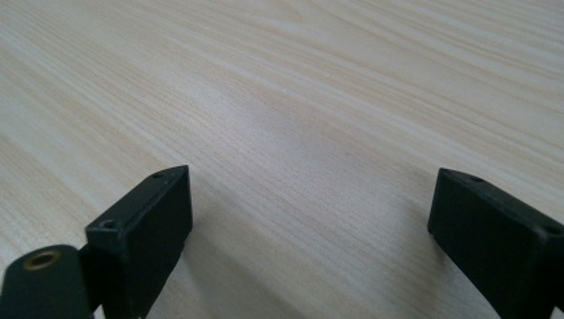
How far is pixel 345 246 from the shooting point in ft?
0.328

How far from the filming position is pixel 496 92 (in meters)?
0.132

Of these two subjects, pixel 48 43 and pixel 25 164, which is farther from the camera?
pixel 48 43

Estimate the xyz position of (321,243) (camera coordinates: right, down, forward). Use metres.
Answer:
(0.014, 0.029, 0.101)

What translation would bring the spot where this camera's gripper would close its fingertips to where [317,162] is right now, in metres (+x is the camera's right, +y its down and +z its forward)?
(0.005, -0.005, 0.003)

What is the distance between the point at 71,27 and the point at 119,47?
3.3 centimetres

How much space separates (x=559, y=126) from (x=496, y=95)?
0.027 metres

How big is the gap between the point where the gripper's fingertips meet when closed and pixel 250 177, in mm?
21

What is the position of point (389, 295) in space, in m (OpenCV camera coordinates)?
(0.035, 0.044, 0.093)

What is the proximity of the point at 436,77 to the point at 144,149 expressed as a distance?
0.445ft

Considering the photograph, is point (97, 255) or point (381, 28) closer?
point (97, 255)

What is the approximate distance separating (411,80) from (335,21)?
0.052 meters

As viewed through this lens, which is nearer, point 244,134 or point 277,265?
point 277,265

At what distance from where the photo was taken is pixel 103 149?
0.386 feet

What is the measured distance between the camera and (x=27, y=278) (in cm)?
4.6

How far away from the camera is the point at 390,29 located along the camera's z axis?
0.152 metres

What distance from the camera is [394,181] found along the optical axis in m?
0.112

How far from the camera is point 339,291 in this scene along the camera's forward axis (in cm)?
9.3

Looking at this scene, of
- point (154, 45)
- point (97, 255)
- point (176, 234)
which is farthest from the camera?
point (154, 45)

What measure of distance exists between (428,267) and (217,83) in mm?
114

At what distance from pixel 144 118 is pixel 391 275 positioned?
0.377 ft

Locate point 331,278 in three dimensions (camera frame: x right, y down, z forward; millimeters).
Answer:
(17, 39, 95)

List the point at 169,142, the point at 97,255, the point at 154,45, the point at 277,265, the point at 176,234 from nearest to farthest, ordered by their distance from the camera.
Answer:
the point at 97,255 → the point at 176,234 → the point at 277,265 → the point at 169,142 → the point at 154,45

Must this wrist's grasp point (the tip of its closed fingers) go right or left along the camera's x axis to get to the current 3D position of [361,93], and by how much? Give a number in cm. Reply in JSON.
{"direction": "right", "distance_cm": 2.7}

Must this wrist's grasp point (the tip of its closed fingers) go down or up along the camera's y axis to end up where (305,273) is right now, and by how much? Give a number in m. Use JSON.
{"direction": "down", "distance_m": 0.031}

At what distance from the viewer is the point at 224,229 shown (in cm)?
10.3

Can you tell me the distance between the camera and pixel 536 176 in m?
0.113
